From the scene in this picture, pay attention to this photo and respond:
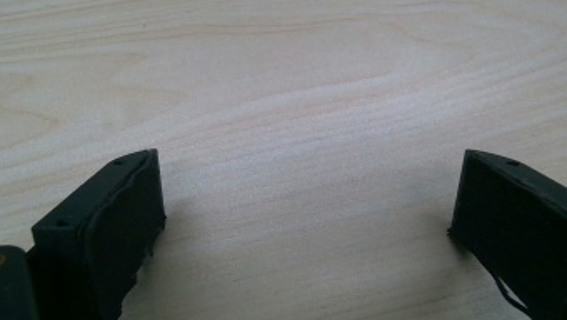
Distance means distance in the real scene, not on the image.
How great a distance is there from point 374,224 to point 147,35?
10.6 centimetres

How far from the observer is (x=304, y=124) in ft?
0.387

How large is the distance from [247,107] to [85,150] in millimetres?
53

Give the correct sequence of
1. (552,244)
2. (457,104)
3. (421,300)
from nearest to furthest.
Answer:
(552,244), (421,300), (457,104)

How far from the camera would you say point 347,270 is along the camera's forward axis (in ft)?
0.322

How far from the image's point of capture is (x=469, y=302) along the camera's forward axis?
0.095 metres

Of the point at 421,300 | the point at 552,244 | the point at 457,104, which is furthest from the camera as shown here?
the point at 457,104

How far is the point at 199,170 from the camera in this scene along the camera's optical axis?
11.0 centimetres

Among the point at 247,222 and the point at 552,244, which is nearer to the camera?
the point at 552,244

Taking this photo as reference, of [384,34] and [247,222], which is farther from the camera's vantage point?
[384,34]

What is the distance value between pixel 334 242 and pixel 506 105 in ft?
0.249

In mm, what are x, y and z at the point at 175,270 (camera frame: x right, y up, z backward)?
(-29, -30, -97)

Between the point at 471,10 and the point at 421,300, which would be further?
the point at 471,10

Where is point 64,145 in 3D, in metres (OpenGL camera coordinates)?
(-0.070, 0.005, -0.114)

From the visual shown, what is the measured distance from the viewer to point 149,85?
0.124 metres

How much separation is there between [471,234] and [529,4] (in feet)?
0.358

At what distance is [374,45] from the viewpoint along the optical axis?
13.3 centimetres

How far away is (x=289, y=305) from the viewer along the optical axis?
9.4 cm

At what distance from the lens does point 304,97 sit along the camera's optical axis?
0.122 m

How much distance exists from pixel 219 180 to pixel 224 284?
1.17 inches

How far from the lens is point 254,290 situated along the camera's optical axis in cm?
9.5

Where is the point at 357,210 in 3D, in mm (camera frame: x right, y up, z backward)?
(21, -15, -105)
